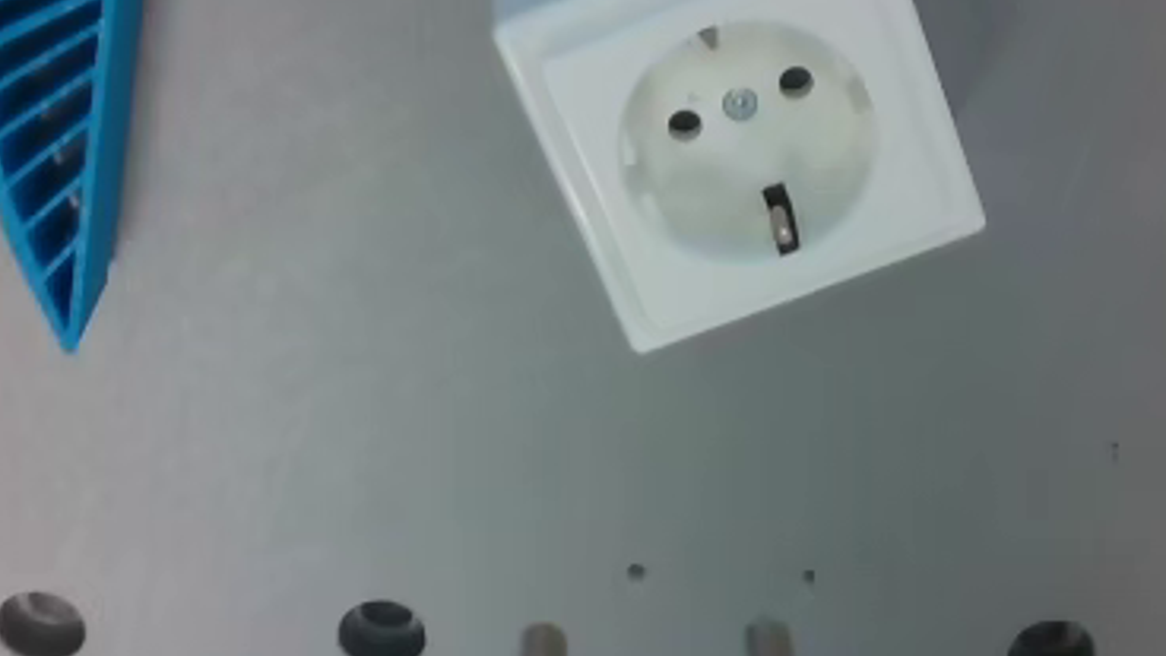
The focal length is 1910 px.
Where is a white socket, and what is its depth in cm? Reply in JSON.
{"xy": [714, 49], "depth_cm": 29.3}
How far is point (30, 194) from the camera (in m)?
0.324
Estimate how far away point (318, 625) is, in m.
0.399
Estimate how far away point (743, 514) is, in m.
0.388
